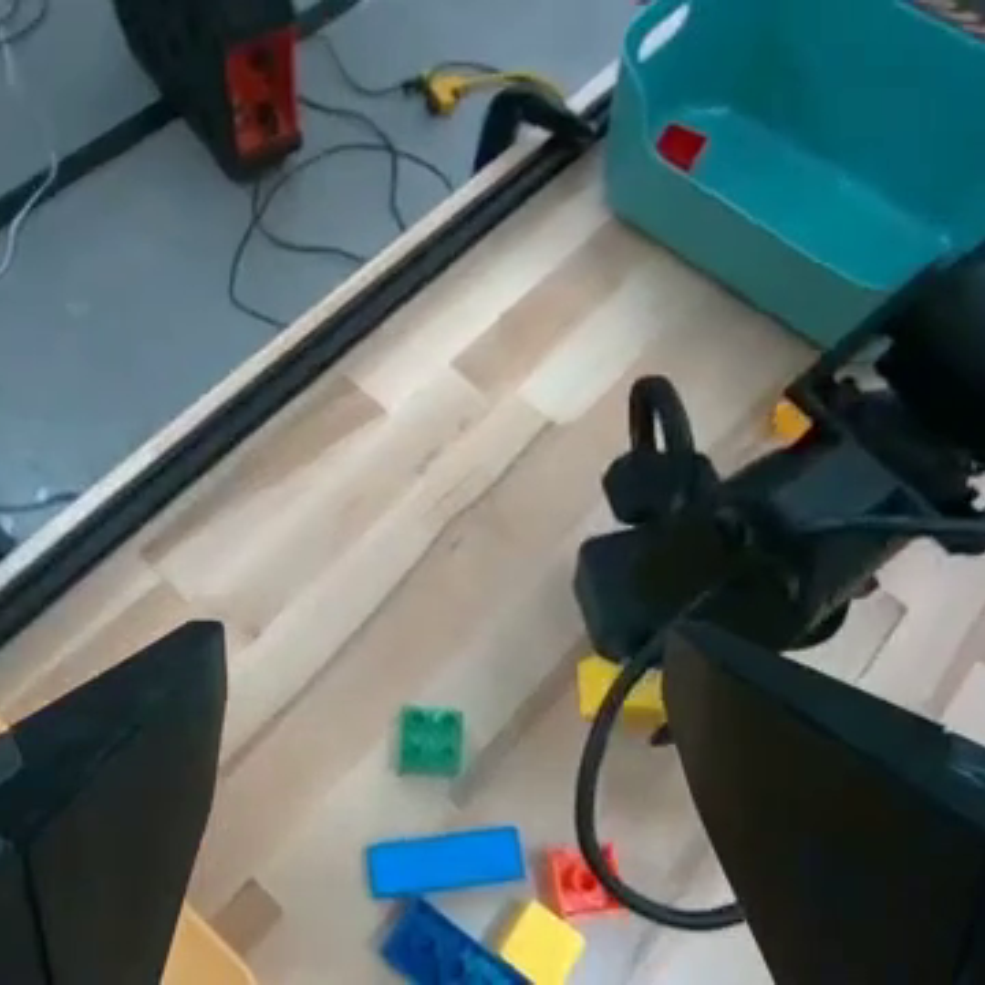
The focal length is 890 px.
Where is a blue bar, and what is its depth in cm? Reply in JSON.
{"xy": [461, 860], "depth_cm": 43.4}
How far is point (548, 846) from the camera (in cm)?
45.3
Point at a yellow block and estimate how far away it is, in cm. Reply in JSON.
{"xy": [545, 939], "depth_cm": 40.6}
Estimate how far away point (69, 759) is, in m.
0.070
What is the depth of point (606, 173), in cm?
63.1
